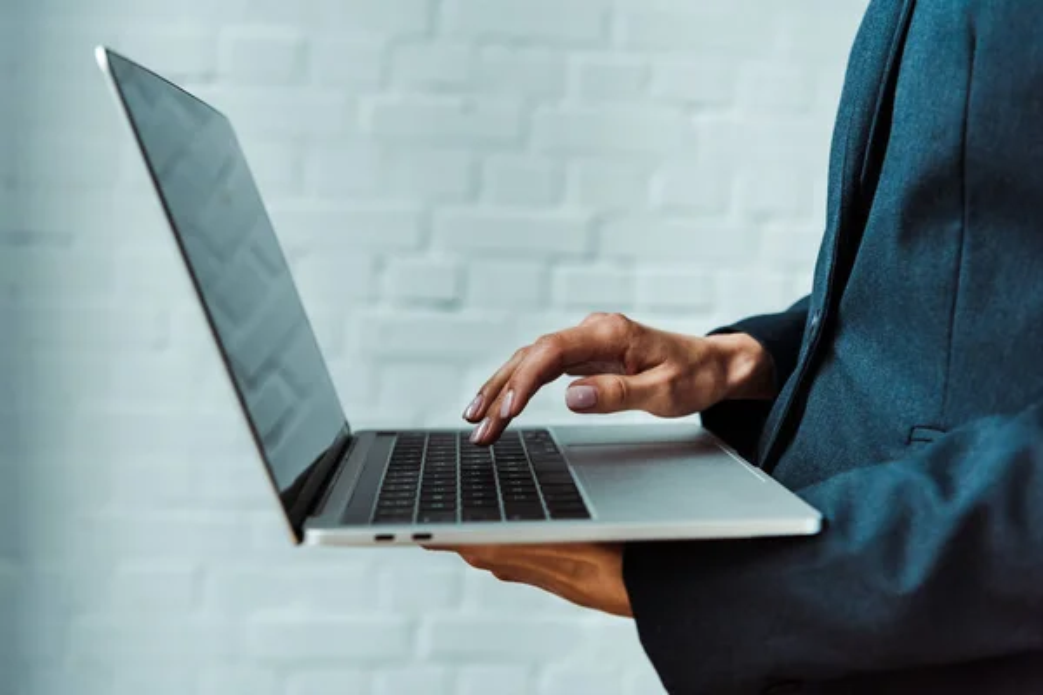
Operator: what is distance of the laptop keyboard at x=477, y=480 to the camera
Give it in meters.
Robot: 0.741 m
Operator: Looking at this photo, is the surface at x=652, y=348 or the surface at x=934, y=593 farther from where the picture was taken?
Robot: the surface at x=652, y=348
Operator: camera to the laptop screen at x=237, y=275 distance pls
Give it in meters.
Robot: 0.746 m
Operator: So how far away from us is the surface at x=1005, y=529 in this picture (meters)?
Robot: 0.629 m
Operator: What's the camera's distance to the surface at x=955, y=289 (meters)?
Robot: 0.688 m
